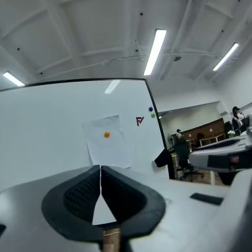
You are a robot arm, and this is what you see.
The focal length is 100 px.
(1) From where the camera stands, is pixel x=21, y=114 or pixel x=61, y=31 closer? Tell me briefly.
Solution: Pixel x=21, y=114, it seems.
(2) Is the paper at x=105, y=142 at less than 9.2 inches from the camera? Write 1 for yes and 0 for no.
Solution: 0
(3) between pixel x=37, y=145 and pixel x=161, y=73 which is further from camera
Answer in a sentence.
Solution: Pixel x=161, y=73 is further.
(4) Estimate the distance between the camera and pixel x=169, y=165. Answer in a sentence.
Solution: It's about 26.2 inches away.
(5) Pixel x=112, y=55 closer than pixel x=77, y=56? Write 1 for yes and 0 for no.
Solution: 0
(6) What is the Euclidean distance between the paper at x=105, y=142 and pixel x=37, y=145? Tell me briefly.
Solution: ~15.4 inches
